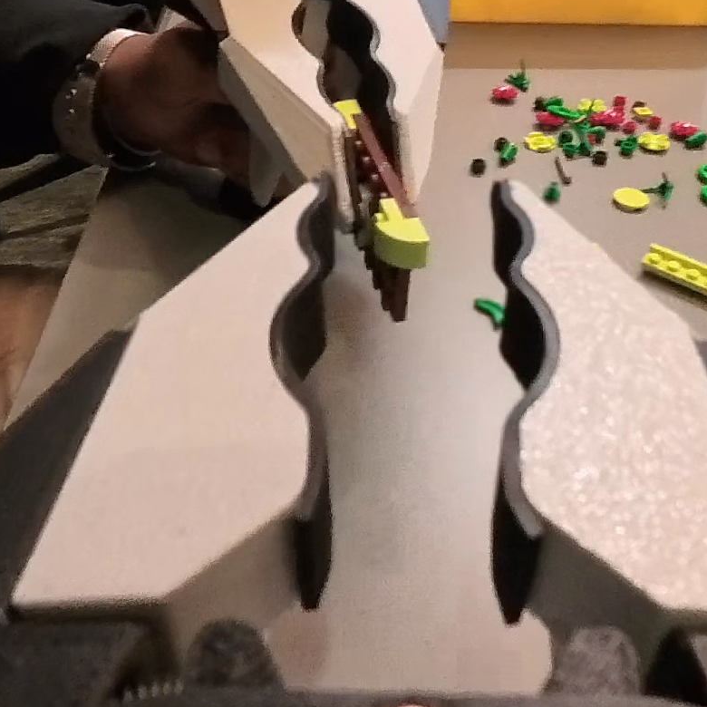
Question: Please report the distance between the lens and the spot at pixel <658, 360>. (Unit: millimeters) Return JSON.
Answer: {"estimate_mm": 87}

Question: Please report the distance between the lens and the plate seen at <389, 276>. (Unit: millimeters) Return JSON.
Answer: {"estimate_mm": 168}

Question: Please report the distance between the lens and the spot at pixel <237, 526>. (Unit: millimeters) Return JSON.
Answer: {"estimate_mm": 74}

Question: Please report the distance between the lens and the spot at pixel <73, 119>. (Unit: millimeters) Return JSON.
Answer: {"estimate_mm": 304}

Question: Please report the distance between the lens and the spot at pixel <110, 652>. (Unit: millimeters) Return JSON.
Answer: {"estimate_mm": 66}

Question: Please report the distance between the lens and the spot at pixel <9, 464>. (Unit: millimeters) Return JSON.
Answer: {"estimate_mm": 82}

